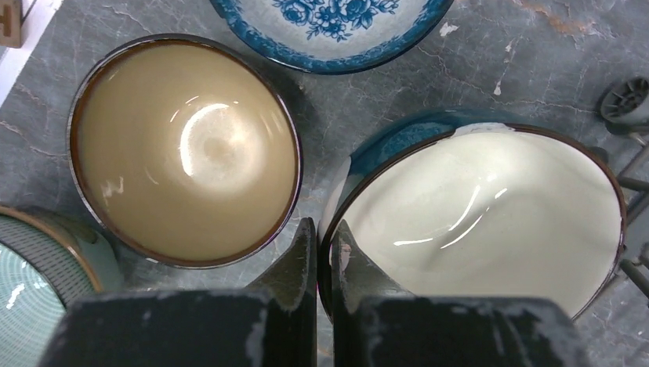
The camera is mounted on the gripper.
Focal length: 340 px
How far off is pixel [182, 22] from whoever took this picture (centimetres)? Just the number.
20.0

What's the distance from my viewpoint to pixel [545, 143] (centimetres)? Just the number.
11.7

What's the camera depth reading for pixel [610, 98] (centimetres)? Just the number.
20.3

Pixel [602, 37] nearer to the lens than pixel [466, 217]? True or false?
false

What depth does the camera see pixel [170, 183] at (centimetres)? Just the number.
19.9

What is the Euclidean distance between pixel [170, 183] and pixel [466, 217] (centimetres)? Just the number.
16.4

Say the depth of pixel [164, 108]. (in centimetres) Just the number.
18.4

